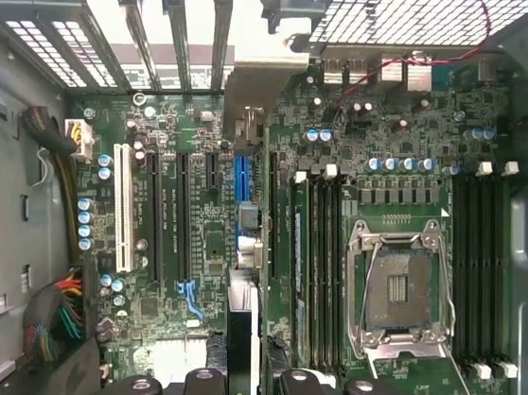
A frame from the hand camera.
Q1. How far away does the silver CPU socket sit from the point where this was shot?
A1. about 10.8 inches

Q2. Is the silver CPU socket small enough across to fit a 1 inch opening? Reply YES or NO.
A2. NO

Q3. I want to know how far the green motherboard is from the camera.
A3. about 10.5 inches

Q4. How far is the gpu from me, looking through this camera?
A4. about 5.1 inches

